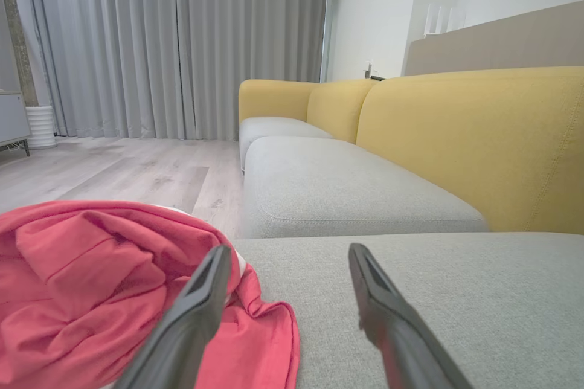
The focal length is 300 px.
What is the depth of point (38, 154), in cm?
235.4
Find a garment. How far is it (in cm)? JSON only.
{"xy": [52, 301], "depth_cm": 17.4}
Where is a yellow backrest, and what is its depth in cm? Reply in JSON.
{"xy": [505, 138], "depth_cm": 70.7}
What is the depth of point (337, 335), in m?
0.244
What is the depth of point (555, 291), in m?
0.318
